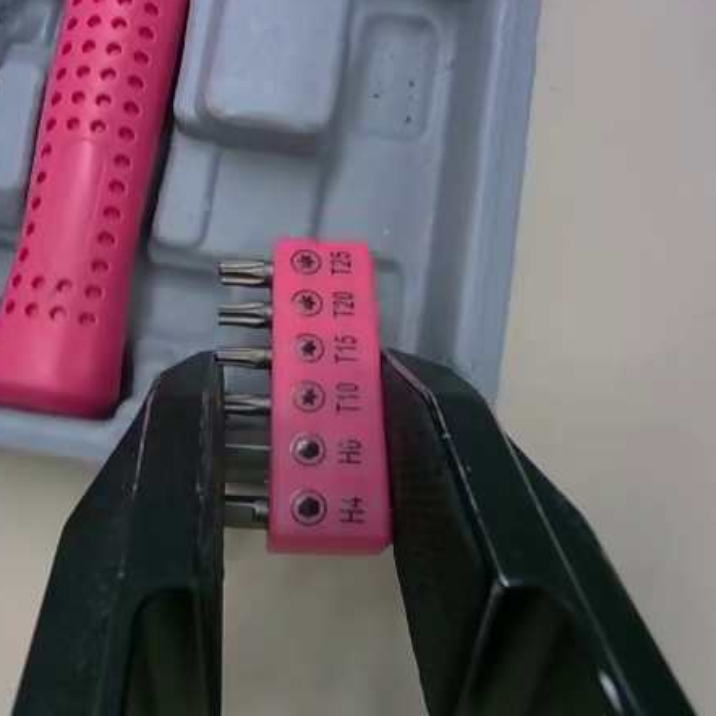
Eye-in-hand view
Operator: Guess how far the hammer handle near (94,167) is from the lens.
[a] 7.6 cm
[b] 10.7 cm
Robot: [b]
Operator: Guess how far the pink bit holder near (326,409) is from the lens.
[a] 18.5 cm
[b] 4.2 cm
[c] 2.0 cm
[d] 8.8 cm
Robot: [d]
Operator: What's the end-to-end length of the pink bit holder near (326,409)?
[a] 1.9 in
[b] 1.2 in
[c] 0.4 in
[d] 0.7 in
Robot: [a]
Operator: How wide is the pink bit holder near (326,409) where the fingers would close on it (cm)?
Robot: 1.6 cm
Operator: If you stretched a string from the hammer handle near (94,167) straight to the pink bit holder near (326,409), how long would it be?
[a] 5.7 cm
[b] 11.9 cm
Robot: [a]
